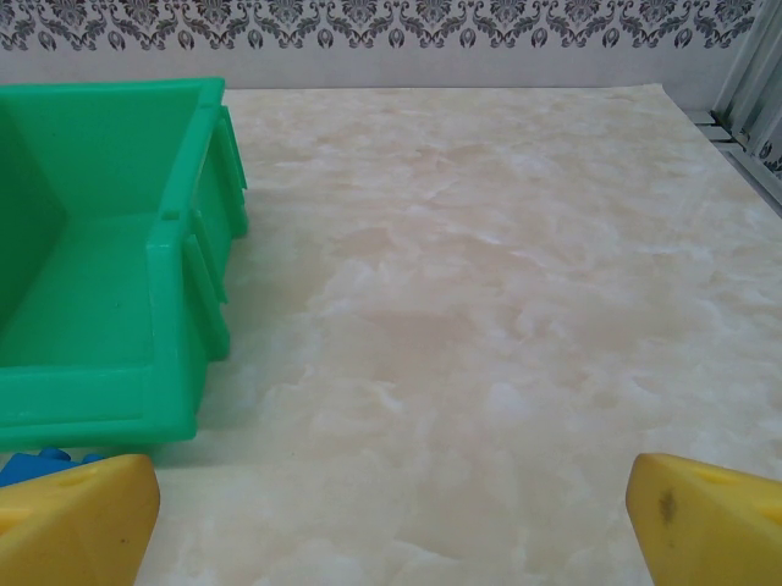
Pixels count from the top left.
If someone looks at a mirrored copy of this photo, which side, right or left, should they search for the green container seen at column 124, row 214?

right

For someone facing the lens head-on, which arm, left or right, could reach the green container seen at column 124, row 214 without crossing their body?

right

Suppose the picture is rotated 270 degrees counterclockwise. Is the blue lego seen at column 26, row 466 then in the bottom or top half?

top

